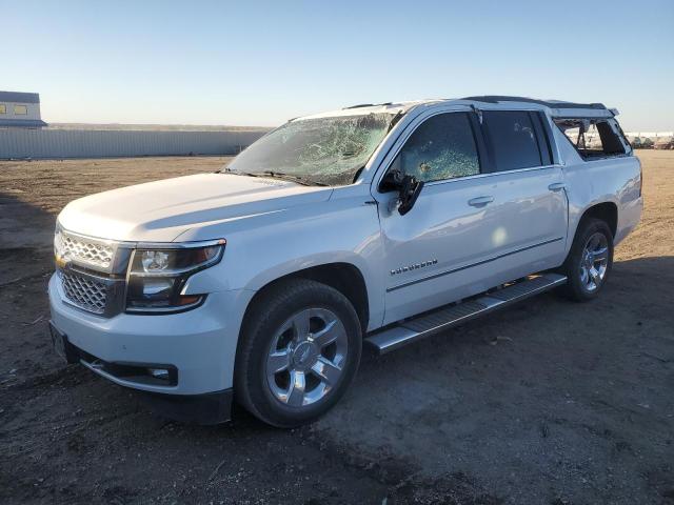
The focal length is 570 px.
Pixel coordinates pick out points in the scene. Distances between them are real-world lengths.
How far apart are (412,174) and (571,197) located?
206 centimetres

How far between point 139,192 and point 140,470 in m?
1.79

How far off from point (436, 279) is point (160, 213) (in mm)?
1966

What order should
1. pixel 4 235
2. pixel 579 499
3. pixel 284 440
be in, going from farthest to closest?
pixel 4 235
pixel 284 440
pixel 579 499

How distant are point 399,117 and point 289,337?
1775 millimetres

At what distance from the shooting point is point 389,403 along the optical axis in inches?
148

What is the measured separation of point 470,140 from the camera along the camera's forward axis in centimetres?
442

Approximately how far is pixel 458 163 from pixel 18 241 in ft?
24.4

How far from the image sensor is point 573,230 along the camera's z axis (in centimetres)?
536

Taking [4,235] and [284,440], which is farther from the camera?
[4,235]

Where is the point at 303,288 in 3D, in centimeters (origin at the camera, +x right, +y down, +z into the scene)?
(-19, 21, 325)

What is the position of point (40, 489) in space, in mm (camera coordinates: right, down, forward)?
(-1488, 1192, 2846)

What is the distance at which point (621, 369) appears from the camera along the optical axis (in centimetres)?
427

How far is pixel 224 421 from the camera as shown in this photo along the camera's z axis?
3051 mm

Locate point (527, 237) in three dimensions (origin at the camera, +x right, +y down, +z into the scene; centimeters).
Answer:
(160, -13, 478)

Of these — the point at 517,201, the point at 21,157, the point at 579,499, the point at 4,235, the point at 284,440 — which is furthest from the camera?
the point at 21,157

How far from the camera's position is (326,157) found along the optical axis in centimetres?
413

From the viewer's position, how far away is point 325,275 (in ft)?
11.8

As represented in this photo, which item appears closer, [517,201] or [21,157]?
[517,201]

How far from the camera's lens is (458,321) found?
4.13 metres

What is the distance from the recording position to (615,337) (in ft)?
16.1

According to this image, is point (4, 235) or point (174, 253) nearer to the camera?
point (174, 253)

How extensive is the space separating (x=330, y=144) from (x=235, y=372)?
196cm
